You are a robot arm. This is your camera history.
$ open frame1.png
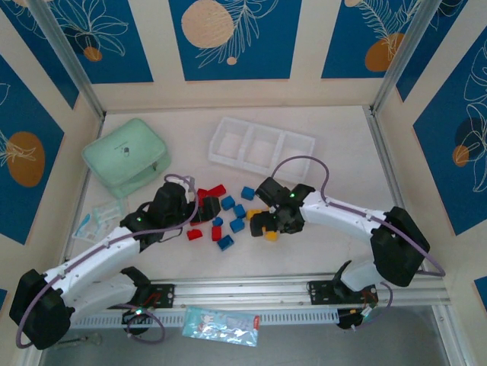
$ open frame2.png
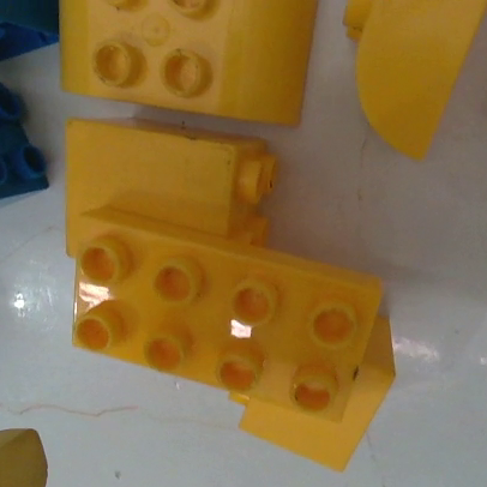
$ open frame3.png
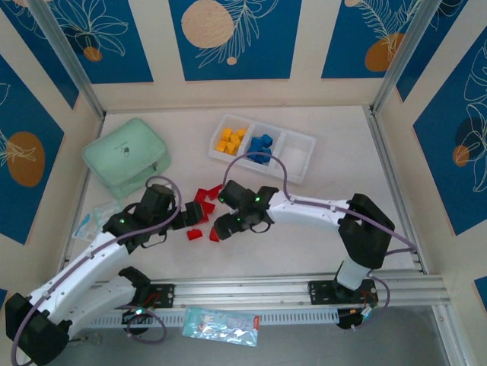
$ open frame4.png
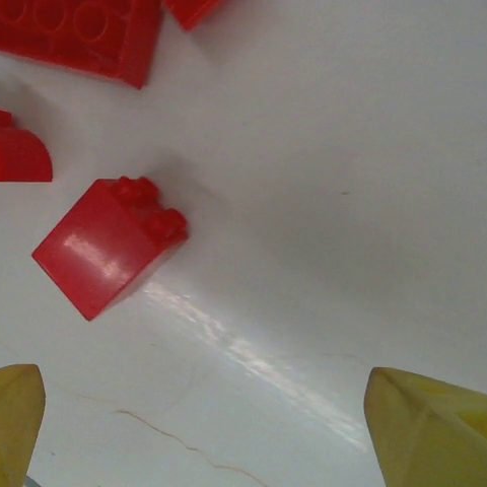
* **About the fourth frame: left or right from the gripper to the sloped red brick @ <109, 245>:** Left.
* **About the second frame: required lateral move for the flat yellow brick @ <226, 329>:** Left.
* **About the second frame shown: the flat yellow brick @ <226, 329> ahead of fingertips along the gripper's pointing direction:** 1.5 cm.
